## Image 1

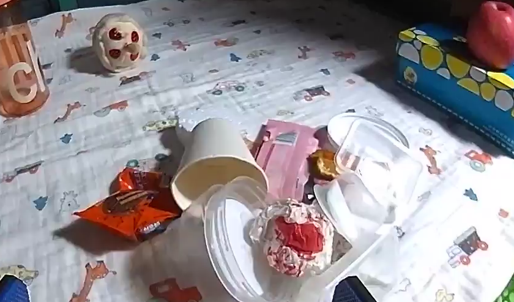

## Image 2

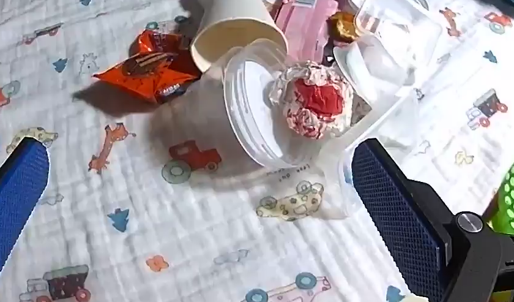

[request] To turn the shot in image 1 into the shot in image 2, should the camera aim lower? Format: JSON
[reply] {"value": "yes"}
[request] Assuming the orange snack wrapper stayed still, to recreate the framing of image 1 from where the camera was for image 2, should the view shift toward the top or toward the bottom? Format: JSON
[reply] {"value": "toward the top"}
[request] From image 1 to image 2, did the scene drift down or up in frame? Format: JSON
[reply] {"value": "up"}
